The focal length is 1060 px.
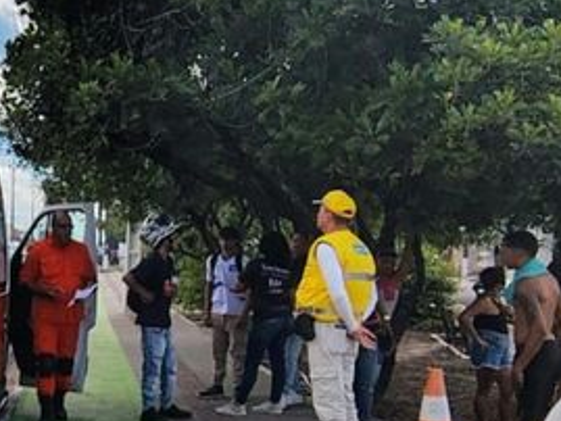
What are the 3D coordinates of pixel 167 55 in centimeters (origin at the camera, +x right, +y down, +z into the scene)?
(-87, -120, 812)

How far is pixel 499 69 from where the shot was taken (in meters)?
6.62

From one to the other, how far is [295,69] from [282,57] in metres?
0.17

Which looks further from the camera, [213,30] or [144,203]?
[144,203]

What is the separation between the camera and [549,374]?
9136 millimetres

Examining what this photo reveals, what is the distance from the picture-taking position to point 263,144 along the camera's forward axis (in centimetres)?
845

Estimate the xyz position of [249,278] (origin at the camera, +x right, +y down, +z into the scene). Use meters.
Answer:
(-0.30, 0.64, 10.08)

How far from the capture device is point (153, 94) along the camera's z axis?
771cm

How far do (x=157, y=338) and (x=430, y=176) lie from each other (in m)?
2.89

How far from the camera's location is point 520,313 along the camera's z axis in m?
8.97

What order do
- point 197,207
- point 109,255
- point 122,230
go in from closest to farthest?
point 197,207 → point 122,230 → point 109,255

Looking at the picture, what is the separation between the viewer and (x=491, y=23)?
7.22 meters

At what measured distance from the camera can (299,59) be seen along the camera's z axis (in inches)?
294

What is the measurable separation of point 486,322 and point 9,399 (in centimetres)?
486

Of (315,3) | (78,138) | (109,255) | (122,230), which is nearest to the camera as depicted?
(315,3)

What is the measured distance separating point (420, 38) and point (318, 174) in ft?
8.32

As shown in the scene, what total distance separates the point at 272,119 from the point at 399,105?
1139mm

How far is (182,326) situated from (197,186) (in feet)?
26.1

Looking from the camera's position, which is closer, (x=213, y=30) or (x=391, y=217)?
(x=213, y=30)

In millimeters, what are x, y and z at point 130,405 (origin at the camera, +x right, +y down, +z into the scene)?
(-1532, 1981, 10790)

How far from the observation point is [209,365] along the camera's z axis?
1445 cm

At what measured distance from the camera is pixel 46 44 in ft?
25.5
